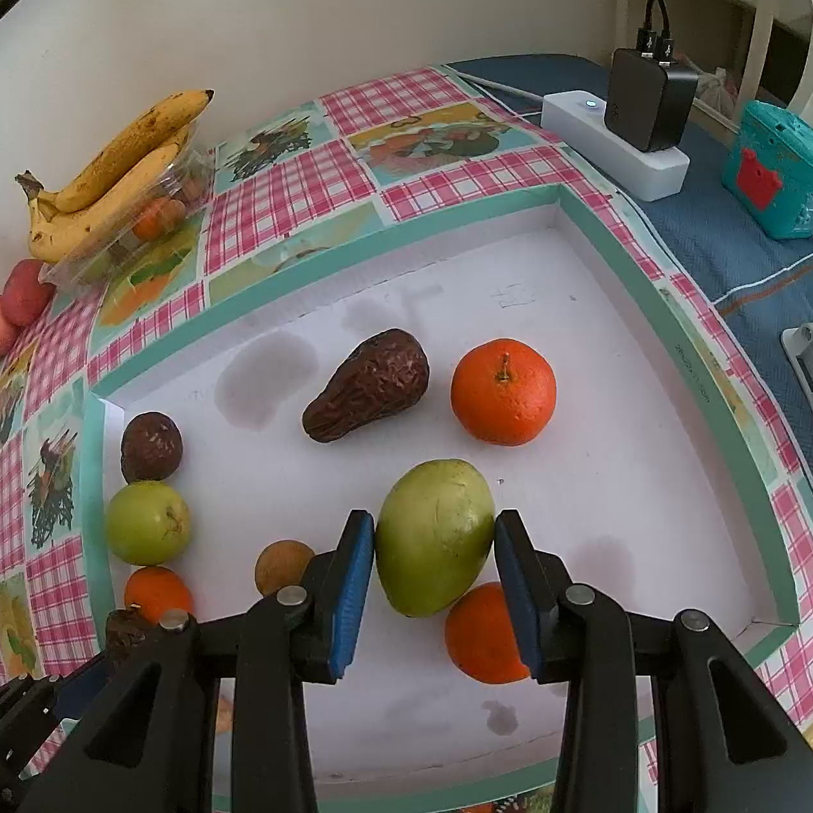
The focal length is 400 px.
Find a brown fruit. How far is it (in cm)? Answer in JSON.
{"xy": [367, 384], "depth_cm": 14.2}
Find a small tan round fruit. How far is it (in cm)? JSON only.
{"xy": [282, 567], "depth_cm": 12.8}
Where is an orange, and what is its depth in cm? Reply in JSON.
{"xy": [480, 634], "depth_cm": 10.7}
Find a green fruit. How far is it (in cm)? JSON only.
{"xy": [435, 534], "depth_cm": 10.8}
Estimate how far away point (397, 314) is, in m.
0.185
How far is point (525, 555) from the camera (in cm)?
9.1
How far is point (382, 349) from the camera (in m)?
0.145
